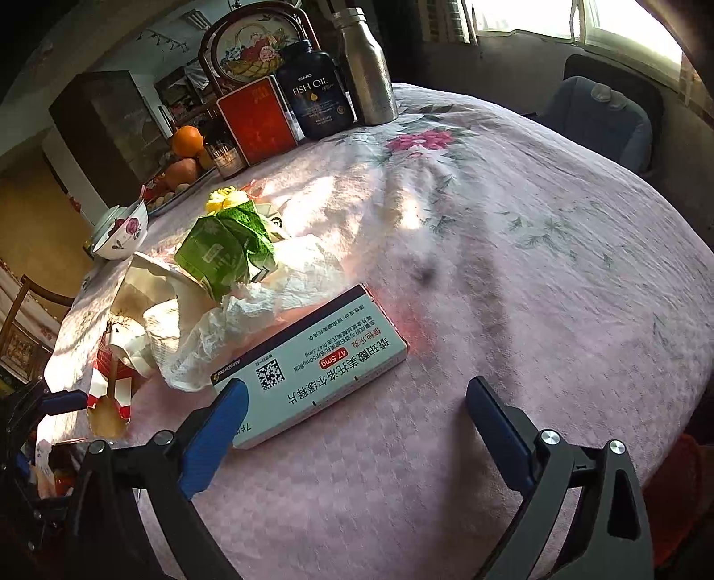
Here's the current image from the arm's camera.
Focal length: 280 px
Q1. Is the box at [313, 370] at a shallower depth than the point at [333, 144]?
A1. Yep

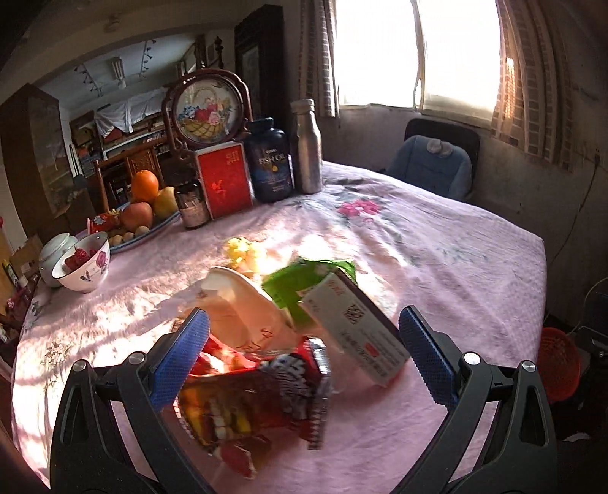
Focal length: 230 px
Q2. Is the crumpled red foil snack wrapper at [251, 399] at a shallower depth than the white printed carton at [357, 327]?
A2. Yep

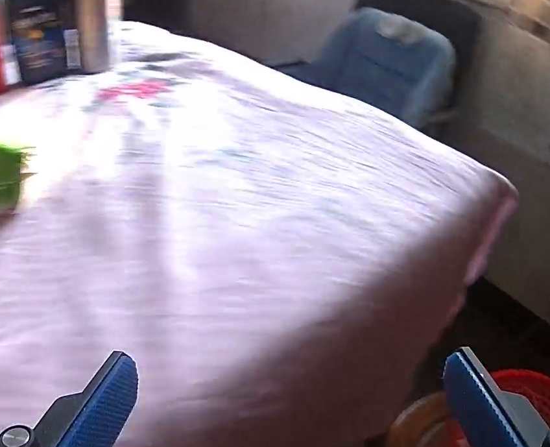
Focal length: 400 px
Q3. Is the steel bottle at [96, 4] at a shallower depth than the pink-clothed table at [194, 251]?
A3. Nope

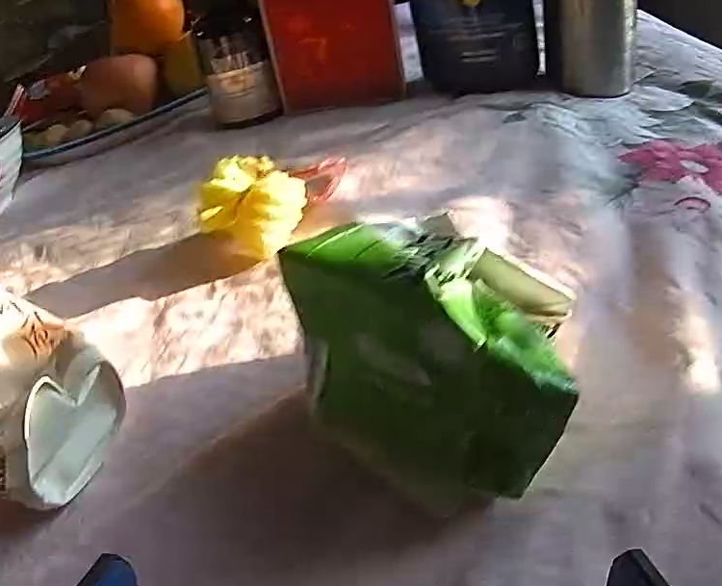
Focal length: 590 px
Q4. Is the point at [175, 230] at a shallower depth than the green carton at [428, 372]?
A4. Nope

